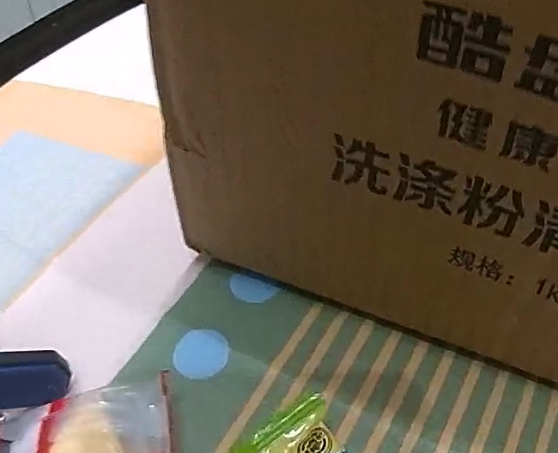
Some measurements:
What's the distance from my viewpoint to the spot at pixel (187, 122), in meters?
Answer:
Around 0.134 meters.
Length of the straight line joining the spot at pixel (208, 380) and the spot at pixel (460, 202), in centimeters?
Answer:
About 8.5 centimeters.
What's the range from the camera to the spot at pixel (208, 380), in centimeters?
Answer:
Somewhere near 14.6 centimeters.
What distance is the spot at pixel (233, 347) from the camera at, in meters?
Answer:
I'd say 0.153 meters.
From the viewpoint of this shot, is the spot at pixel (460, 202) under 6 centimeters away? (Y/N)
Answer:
N
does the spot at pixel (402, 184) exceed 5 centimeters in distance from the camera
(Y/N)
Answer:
Y
